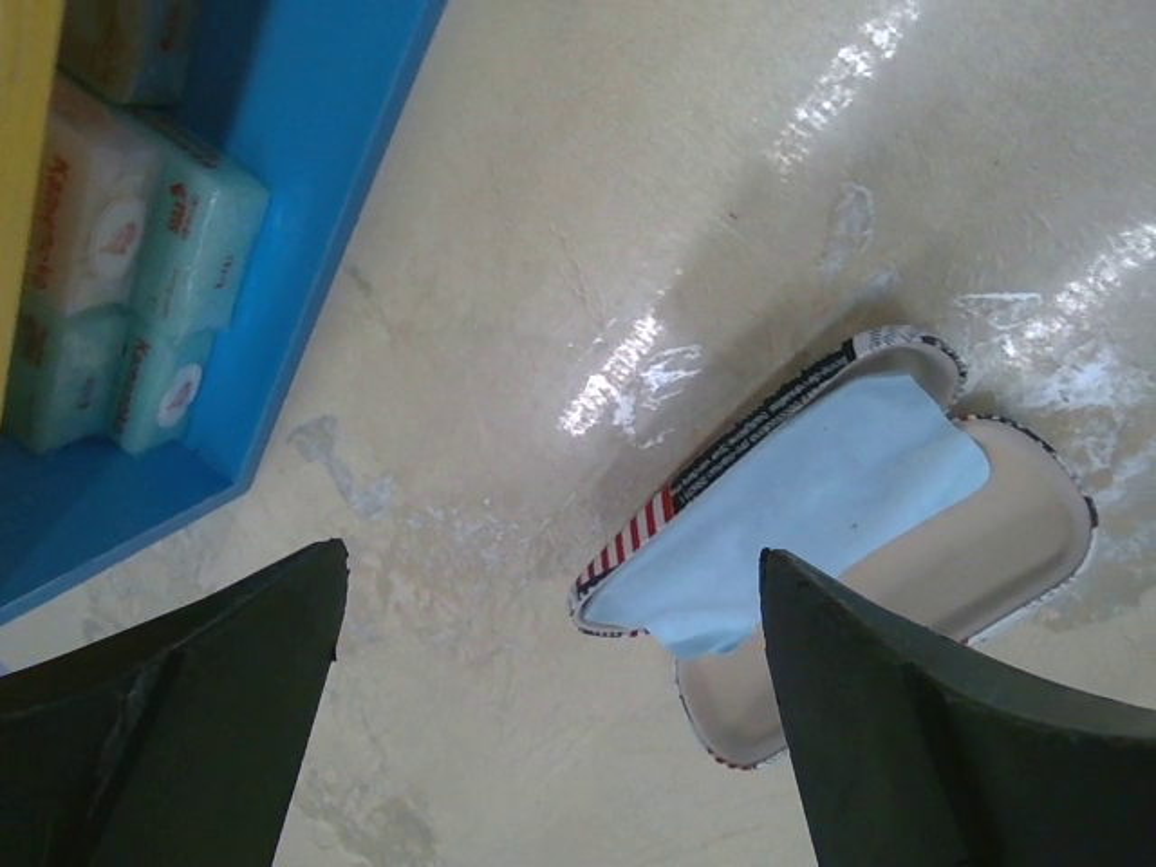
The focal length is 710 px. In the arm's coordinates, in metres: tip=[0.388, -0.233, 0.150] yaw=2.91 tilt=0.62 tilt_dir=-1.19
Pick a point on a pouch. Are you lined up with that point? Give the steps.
Pouch: pixel (1010, 542)
Going straight down, the gripper lands at: (694, 395)
Gap right in the image ≈ 0.106 m
Gap up in the image ≈ -0.027 m
Image right, in the arm's axes = (cos(yaw), sin(yaw)) = (cos(2.91), sin(2.91)) = (-0.973, 0.230)
Image up, in the arm's axes = (-sin(yaw), cos(yaw)) = (-0.230, -0.973)
Move = gap right × image right + gap up × image up = 0.106 × (-0.973, 0.230) + (-0.027) × (-0.230, -0.973) = (-0.097, 0.051) m
Goal = tip + move = (0.388, -0.233) + (-0.097, 0.051) = (0.291, -0.182) m
Distance to move = √((-0.097)² + 0.051²) = 0.110 m
Lined up (within 0.02 m)? 0.110 ≥ 0.02, so no
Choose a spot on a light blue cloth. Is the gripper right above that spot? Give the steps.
Light blue cloth: pixel (824, 488)
Going straight down, the gripper lands at: (694, 395)
Gap right in the image ≈ 0.050 m
Gap up in the image ≈ -0.020 m
Image right, in the arm's axes = (cos(yaw), sin(yaw)) = (cos(2.91), sin(2.91)) = (-0.973, 0.230)
Image up, in the arm's axes = (-sin(yaw), cos(yaw)) = (-0.230, -0.973)
Move = gap right × image right + gap up × image up = 0.050 × (-0.973, 0.230) + (-0.020) × (-0.230, -0.973) = (-0.044, 0.031) m
Goal = tip + move = (0.388, -0.233) + (-0.044, 0.031) = (0.344, -0.202) m
Distance to move = √((-0.044)² + 0.031²) = 0.054 m
Lined up (within 0.02 m)? 0.054 ≥ 0.02, so no
